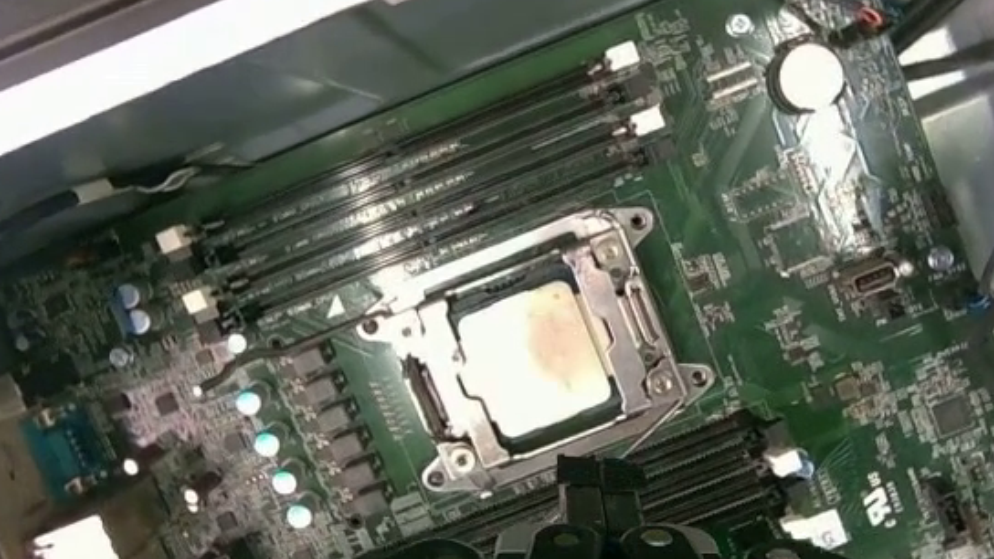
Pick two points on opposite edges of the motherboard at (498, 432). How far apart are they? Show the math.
Actual size ≈ 29.1 cm
Endpoints: (163, 545), (969, 275)
Size in the image = sqrt((969 - 163)^2 + (545 - 275)^2) = 850 px
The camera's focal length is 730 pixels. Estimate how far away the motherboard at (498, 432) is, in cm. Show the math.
Distance = focal length * actual size / size in the image = 730 * 29.1 / 850 = 25.0 cm
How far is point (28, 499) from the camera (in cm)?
22.7
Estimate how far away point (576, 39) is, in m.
0.232
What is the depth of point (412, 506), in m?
0.247
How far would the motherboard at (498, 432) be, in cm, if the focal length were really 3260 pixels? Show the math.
Distance = focal length * actual size / size in the image = 3260 * 29.1 / 850 = 111.6 cm
